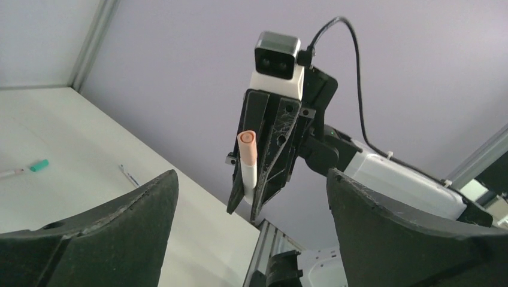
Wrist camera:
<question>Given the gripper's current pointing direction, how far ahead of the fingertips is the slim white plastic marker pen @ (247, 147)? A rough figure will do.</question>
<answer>3 centimeters</answer>
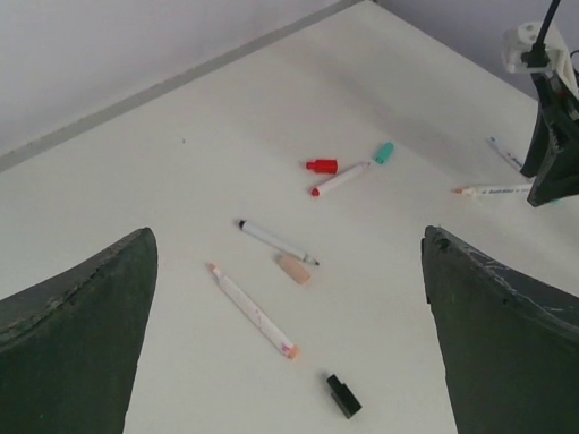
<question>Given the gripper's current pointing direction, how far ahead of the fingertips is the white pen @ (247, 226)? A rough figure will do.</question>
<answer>19 centimeters</answer>
